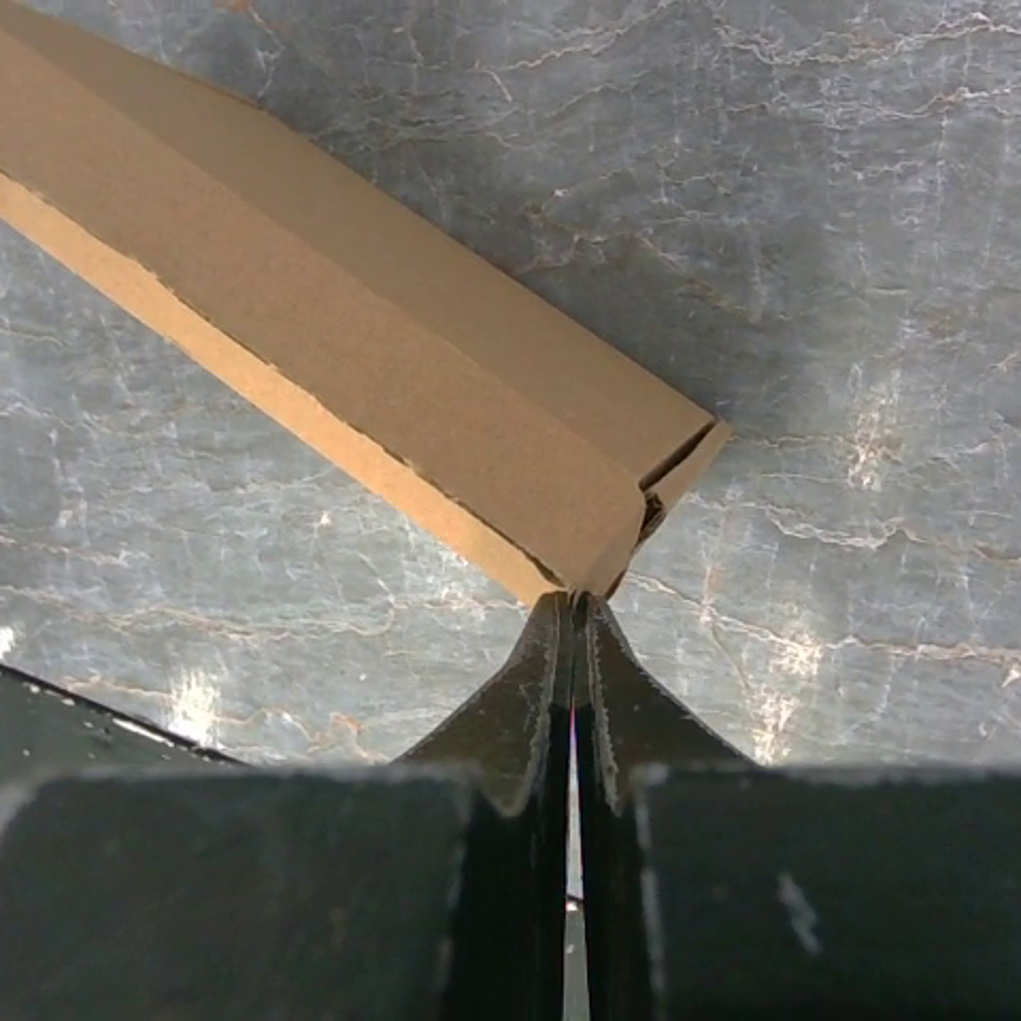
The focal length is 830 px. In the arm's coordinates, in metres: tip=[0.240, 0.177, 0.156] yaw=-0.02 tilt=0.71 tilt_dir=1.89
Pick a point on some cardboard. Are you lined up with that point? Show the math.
Cardboard: pixel (498, 424)
Spot straight below the gripper: (686, 476)
Gap right in the picture ≈ -0.019 m
Gap up in the picture ≈ 0.032 m
Picture right, in the arm's axes = (cos(yaw), sin(yaw)) = (cos(-0.02), sin(-0.02)) = (1.000, -0.020)
Picture up, in the arm's axes = (-sin(yaw), cos(yaw)) = (0.020, 1.000)
Move = gap right · picture right + gap up · picture up = -0.019 · (1.000, -0.020) + 0.032 · (0.020, 1.000) = (-0.018, 0.032) m
Target = tip + move = (0.240, 0.177) + (-0.018, 0.032) = (0.222, 0.209) m
Length of the move = √((-0.018)² + 0.032²) = 0.037 m
Lined up (within 0.02 m)? 0.037 ≥ 0.02, so no
